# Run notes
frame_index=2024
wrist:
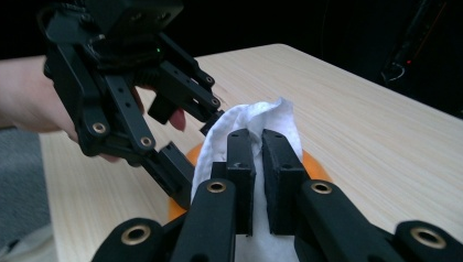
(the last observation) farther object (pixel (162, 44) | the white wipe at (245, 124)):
pixel (162, 44)
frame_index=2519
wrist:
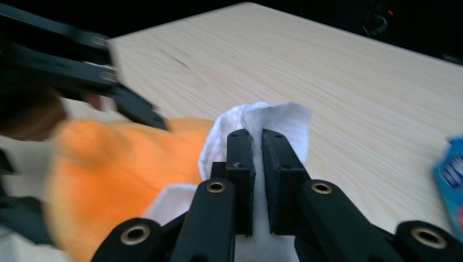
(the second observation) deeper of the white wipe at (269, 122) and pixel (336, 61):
pixel (336, 61)
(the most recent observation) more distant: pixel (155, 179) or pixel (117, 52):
pixel (117, 52)
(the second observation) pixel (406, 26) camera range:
155.6 cm
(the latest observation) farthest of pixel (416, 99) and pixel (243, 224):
pixel (416, 99)
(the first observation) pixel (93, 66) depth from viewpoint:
13.8 cm
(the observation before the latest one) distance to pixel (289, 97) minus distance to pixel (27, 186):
-59.4 cm
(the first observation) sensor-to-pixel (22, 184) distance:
104.5 cm
